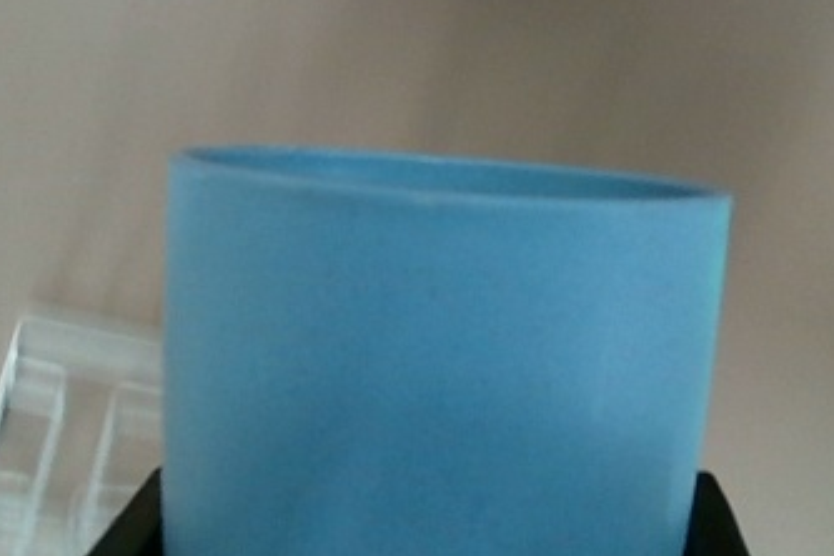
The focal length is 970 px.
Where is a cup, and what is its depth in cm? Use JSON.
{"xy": [442, 361], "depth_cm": 9.8}
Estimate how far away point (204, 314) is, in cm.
10.7
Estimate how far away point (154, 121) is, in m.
0.432
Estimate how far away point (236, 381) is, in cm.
10.4
